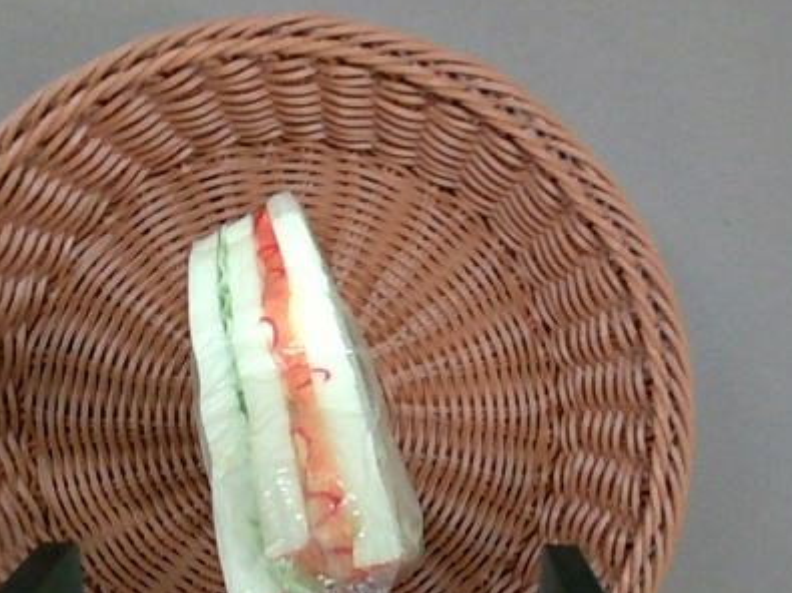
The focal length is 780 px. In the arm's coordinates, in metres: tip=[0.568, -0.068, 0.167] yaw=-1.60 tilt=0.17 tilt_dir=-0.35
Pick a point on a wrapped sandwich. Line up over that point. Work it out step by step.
Wrapped sandwich: at (295, 419)
Spot straight below the gripper: (319, 498)
Gap right in the image ~ -0.007 m
Gap up in the image ~ 0.020 m
Image right, in the arm's axes = (cos(yaw), sin(yaw)) = (cos(-1.60), sin(-1.60)) = (-0.029, -1.000)
Image up, in the arm's axes = (-sin(yaw), cos(yaw)) = (1.000, -0.029)
Move = gap right * image right + gap up * image up = -0.007 * (-0.029, -1.000) + 0.020 * (1.000, -0.029) = (0.020, 0.006) m
Target = tip + move = (0.568, -0.068) + (0.020, 0.006) = (0.588, -0.062) m
Length of the move = sqrt(0.020**2 + 0.006**2) = 0.021 m
Lined up before the move (within 0.02 m)? 0.021 >= 0.02, so no
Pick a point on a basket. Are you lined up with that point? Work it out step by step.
Basket: at (9, 319)
Spot straight below the gripper: (319, 498)
Gap right in the image ~ -0.120 m
Gap up in the image ~ 0.048 m
Image right, in the arm's axes = (cos(yaw), sin(yaw)) = (cos(-1.60), sin(-1.60)) = (-0.029, -1.000)
Image up, in the arm's axes = (-sin(yaw), cos(yaw)) = (1.000, -0.029)
Move = gap right * image right + gap up * image up = -0.120 * (-0.029, -1.000) + 0.048 * (1.000, -0.029) = (0.051, 0.119) m
Target = tip + move = (0.568, -0.068) + (0.051, 0.119) = (0.619, 0.051) m
Length of the move = sqrt(0.051**2 + 0.119**2) = 0.129 m
Lined up (within 0.02 m)? 0.129 >= 0.02, so no
